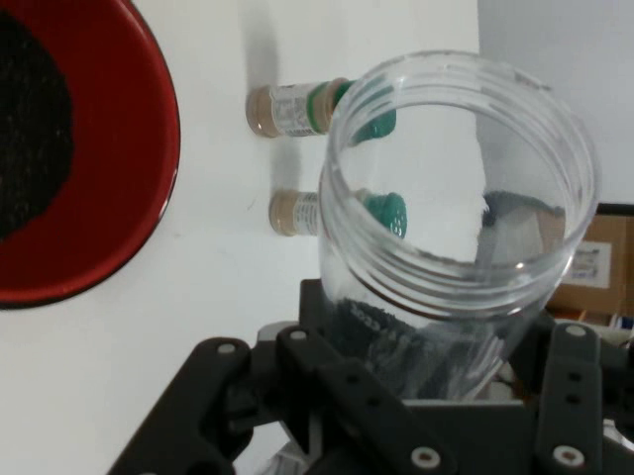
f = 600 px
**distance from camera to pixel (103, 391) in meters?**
0.354 metres

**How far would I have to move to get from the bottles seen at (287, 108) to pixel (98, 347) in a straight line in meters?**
0.196 metres

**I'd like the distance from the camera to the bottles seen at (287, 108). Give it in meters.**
0.411 metres

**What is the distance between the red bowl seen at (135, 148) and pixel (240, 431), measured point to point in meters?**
0.208 metres

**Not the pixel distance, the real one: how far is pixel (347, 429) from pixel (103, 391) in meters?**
0.286 metres

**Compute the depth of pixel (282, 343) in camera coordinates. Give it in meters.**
0.139 metres

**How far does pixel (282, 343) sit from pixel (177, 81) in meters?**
0.283 metres

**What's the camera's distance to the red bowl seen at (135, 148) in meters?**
0.309 metres

